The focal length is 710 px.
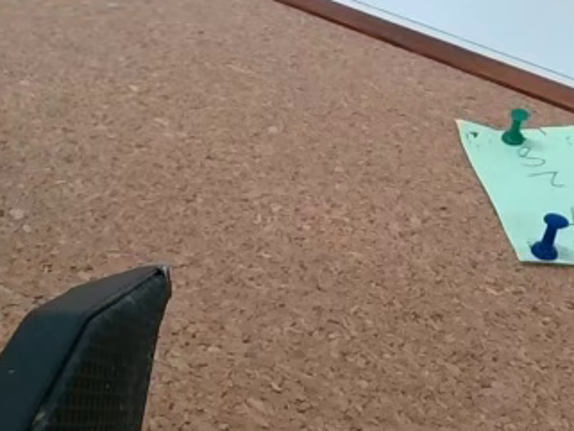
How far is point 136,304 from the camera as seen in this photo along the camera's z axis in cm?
9.3

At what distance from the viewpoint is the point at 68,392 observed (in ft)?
0.23

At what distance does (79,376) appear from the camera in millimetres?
72

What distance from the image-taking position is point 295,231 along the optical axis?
0.20 meters

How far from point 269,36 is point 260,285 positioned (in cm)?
16.2

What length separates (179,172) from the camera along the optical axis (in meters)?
0.22

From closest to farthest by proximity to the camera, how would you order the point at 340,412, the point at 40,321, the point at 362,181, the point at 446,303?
the point at 40,321 → the point at 340,412 → the point at 446,303 → the point at 362,181

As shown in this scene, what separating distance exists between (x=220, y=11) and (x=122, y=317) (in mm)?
266

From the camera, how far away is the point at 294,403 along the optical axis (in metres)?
0.15

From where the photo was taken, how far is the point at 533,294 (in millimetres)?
192

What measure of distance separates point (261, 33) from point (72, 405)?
10.38 inches

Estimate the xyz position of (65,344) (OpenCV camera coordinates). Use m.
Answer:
(-0.023, 0.013, 0.074)

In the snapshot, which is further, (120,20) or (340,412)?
(120,20)

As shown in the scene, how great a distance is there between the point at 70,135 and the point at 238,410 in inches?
4.66

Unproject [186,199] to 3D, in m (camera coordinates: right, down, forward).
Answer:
(-0.029, -0.005, 0.209)

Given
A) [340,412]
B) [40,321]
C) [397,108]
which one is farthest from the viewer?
[397,108]

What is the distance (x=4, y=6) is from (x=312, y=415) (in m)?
0.24

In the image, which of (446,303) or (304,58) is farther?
(304,58)

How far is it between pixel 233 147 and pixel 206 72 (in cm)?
5.5

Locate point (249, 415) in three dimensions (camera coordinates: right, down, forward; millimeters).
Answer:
(-8, 43, 151)

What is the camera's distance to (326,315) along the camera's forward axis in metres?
0.18

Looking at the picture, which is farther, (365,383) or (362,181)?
(362,181)

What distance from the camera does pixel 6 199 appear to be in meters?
0.20
